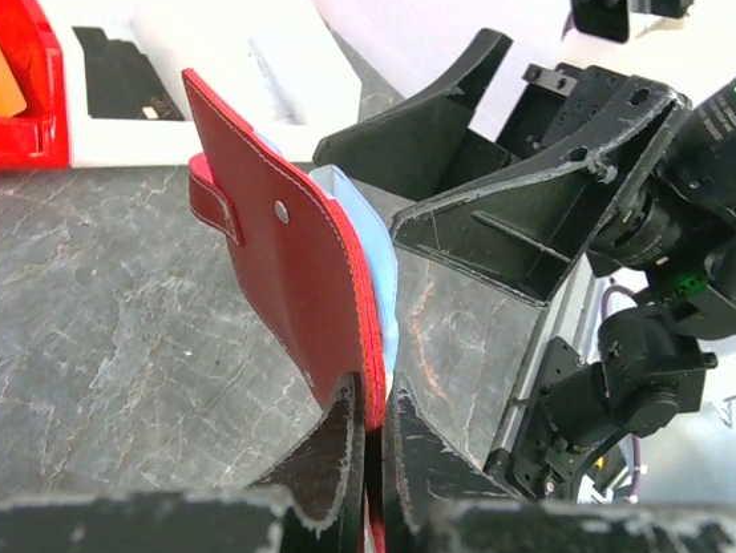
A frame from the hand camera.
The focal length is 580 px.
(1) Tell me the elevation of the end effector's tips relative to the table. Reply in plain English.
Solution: I'd estimate 8.3 inches.
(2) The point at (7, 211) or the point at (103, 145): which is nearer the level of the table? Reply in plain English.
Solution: The point at (7, 211) is lower.
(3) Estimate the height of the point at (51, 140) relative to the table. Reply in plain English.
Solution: Its height is 1.5 inches.
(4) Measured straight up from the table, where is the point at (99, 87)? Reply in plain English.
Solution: It's 0.6 inches up.
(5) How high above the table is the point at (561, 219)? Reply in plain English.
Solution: Its height is 8.6 inches.
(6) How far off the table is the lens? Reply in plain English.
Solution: The camera is at 12.6 inches.
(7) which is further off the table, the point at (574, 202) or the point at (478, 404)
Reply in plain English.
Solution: It's the point at (574, 202).
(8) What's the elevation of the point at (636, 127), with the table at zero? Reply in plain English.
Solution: Its height is 10.4 inches.
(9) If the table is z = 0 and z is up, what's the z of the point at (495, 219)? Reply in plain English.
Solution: It's 8.2 inches up.
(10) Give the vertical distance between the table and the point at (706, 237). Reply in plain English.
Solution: It's 8.8 inches up.
